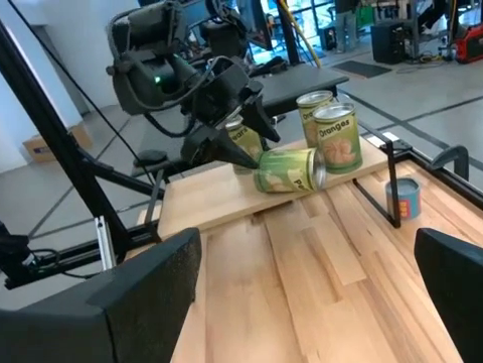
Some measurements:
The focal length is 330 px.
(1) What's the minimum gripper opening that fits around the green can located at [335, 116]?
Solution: approx. 6.5 centimetres
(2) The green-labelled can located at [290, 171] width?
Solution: approx. 6.2 centimetres
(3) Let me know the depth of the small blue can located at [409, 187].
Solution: approx. 61.6 centimetres
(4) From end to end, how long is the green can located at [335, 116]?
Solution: approx. 11.3 centimetres
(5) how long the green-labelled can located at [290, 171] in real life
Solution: approx. 11.0 centimetres
